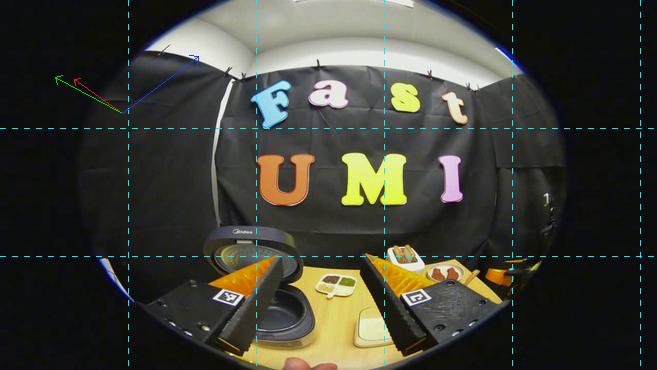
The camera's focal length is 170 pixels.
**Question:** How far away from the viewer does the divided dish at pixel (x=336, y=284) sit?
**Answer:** 0.558 m.

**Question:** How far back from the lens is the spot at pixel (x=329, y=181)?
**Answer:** 0.832 m.

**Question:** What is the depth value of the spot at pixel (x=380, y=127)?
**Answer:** 0.792 m.

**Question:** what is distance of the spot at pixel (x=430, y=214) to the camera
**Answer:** 0.718 m.

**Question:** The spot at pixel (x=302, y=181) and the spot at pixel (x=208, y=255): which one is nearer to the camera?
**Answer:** The spot at pixel (x=208, y=255).

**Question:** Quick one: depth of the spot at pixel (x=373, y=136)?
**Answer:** 0.802 m.

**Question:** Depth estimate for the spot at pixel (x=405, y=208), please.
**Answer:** 0.766 m.

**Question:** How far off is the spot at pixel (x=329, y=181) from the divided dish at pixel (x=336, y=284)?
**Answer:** 0.560 m.

